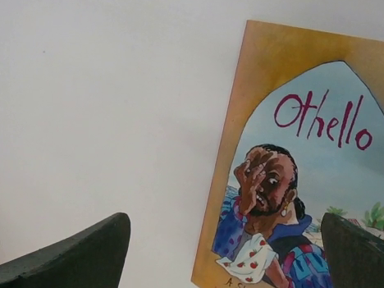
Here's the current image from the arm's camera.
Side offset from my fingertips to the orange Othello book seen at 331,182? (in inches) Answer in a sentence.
It's 2.4 inches to the right.
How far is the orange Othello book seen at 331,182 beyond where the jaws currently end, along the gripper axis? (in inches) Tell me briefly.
1.4 inches from the fingertips.
